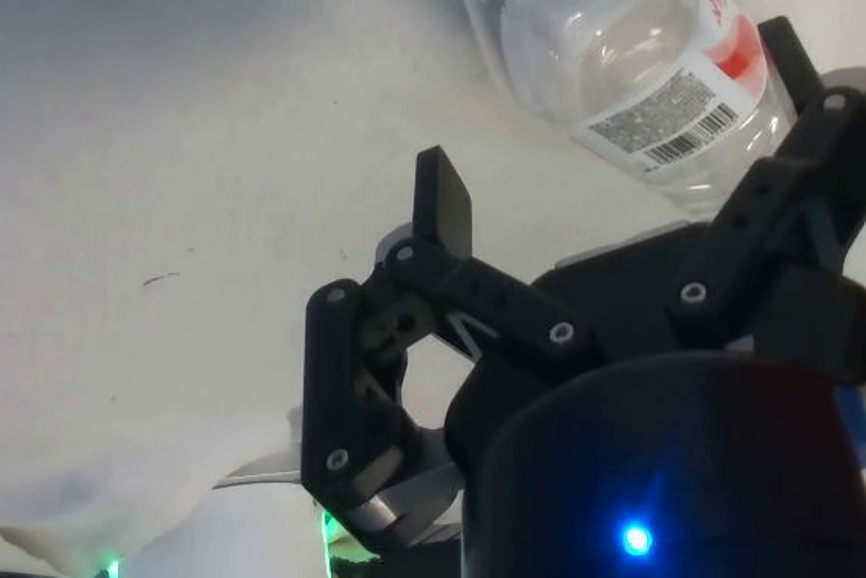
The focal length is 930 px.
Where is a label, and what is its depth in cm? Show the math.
Position in the image: (710, 89)
Endpoints: (627, 169), (738, 11)
Span in pixels = sqrt((738 - 627)**2 + (169 - 11)**2) = 193 px
Physical span ~ 5.8 cm
Depth = focal length * physical span / span in pixels = 930 * 5.8 / 193 = 27.9 cm
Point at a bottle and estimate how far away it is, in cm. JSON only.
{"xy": [612, 32], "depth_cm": 24.4}
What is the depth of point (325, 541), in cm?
67.9
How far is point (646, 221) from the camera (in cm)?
47.1
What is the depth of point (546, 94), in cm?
25.8
